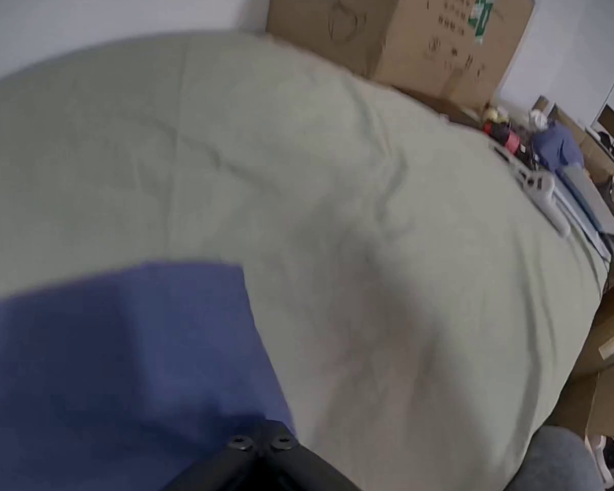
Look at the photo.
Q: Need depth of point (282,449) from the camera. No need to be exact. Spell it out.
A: seven centimetres
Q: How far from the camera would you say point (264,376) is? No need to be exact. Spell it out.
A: thirteen centimetres
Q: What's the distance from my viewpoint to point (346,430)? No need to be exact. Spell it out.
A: twelve centimetres
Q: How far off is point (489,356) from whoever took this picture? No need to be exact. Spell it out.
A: eighteen centimetres
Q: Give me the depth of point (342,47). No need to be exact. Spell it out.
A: sixty-one centimetres
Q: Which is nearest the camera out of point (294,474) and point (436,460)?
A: point (294,474)
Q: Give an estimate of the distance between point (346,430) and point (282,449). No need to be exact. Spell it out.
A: six centimetres
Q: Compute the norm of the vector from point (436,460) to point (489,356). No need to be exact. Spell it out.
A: nine centimetres
